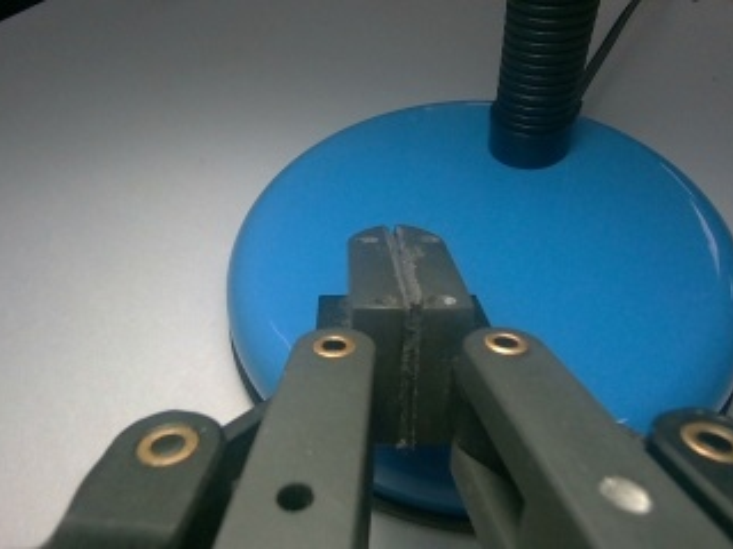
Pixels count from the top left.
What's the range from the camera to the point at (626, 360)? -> I'd say 109 mm.
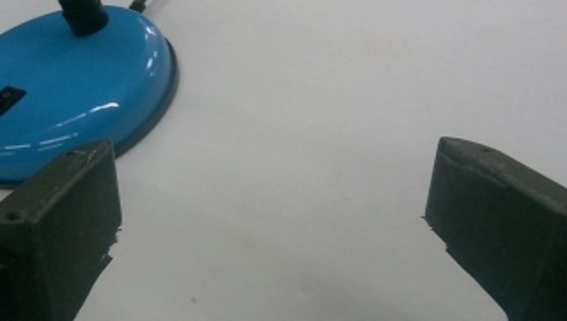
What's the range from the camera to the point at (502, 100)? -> I'd say 204 mm.
